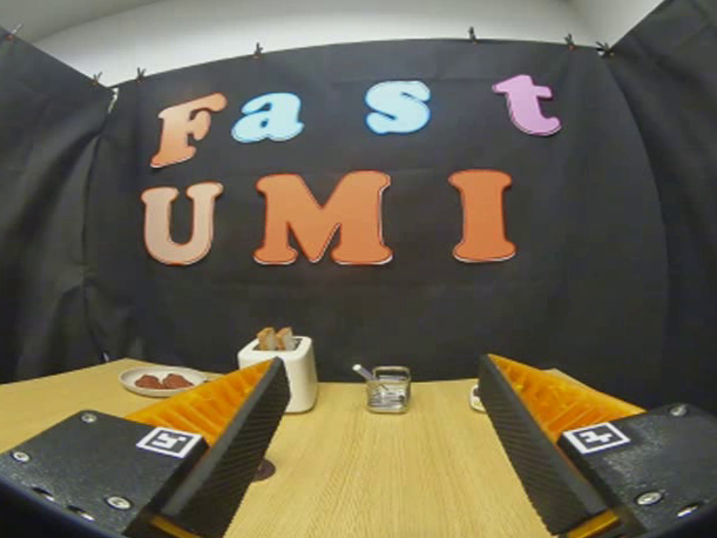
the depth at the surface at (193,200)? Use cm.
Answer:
It's 106.2 centimetres away.
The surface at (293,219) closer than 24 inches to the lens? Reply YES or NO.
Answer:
NO
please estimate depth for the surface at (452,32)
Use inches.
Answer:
About 58.9 inches.
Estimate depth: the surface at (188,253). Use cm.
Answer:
The depth is 106.0 centimetres.
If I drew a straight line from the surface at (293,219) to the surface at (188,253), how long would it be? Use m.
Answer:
roughly 0.348 metres
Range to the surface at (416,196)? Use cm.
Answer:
Somewhere near 97.9 centimetres.
